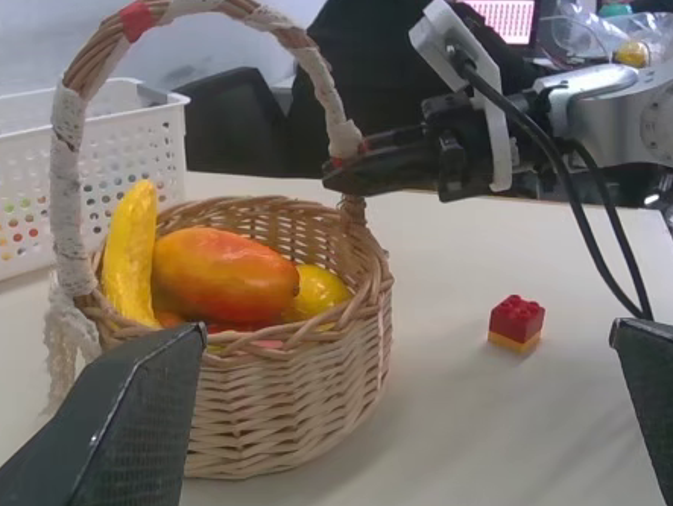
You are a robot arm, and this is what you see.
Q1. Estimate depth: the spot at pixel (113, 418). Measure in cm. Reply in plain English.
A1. Roughly 6.5 cm.

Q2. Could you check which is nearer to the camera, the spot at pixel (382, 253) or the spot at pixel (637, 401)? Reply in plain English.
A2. The nearer one is the spot at pixel (637, 401).

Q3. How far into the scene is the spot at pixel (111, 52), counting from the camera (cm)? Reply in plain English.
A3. Roughly 24.4 cm from the viewpoint.

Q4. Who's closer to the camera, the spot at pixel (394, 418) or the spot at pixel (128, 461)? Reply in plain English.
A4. The closer one is the spot at pixel (128, 461).

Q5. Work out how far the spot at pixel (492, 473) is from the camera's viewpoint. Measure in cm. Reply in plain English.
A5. Close to 32.8 cm.

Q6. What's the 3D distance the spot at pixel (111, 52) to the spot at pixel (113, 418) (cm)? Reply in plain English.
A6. roughly 21.3 cm

